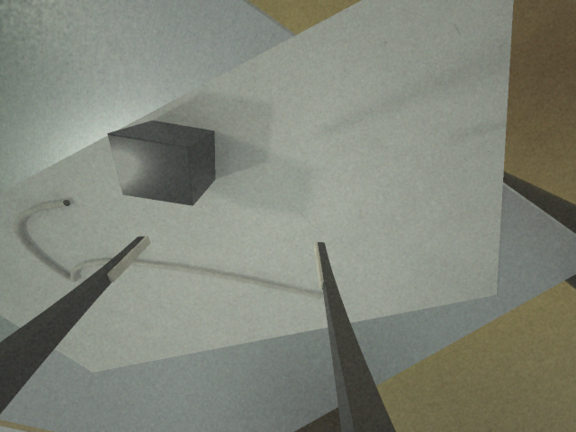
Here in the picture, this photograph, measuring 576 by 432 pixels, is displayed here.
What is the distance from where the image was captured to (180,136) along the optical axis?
0.545ft

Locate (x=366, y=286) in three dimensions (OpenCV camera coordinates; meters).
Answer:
(0.097, 0.087, 0.282)

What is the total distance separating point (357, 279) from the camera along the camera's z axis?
276 mm

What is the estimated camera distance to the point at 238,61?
0.171m

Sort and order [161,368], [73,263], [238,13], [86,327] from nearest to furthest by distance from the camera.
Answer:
1. [238,13]
2. [73,263]
3. [86,327]
4. [161,368]

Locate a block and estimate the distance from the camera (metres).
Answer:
(164, 161), 0.155 metres

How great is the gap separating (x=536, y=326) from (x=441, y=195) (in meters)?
1.710

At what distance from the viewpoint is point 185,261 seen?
0.906 feet

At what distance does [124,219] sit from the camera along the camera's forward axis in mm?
248

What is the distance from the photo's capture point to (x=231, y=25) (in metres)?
0.160

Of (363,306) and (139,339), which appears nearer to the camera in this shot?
(363,306)

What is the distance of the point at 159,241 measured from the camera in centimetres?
26.2

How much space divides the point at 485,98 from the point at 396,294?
0.220 metres

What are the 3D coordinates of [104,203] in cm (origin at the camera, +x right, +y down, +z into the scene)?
(-19.2, -1.3, 23.9)

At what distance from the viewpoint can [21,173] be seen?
0.752 feet

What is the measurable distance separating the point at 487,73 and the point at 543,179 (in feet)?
3.368

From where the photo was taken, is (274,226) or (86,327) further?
(86,327)

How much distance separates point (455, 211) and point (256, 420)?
2.037ft
